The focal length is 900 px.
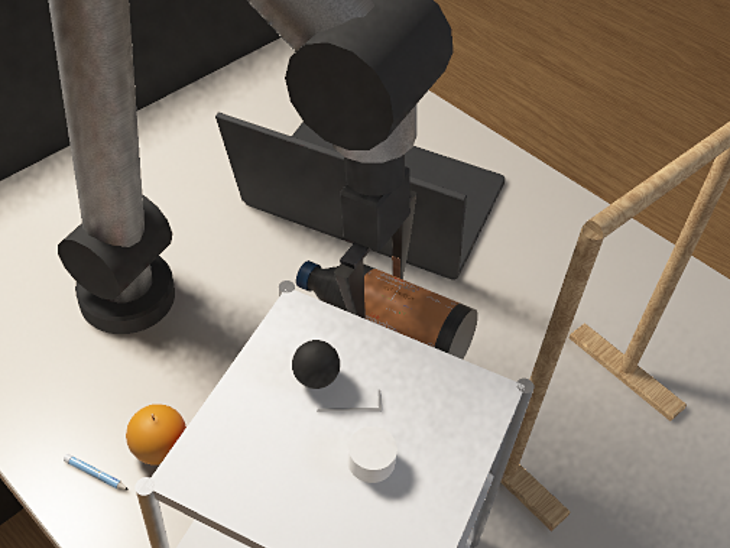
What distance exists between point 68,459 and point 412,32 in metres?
0.637

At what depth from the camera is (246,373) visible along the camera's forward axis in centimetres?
75.2

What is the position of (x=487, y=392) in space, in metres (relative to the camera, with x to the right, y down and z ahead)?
(0.102, 0.098, 0.754)

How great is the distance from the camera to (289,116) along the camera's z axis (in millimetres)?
1438

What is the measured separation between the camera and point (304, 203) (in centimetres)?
121.8

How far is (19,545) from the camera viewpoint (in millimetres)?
1791

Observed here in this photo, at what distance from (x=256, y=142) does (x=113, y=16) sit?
0.341 metres

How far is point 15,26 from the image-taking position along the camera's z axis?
3.846 ft

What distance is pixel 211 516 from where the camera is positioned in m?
0.668

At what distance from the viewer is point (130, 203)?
100.6 cm

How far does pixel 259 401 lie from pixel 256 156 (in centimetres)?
50.0

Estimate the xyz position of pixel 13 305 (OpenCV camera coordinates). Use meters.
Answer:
(-0.455, 0.041, 1.159)

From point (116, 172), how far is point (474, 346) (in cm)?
49.9

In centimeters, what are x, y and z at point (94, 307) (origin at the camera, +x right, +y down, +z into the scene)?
(-33.8, 4.2, 112.1)

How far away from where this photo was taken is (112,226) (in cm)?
101.8

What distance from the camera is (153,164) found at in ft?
4.421
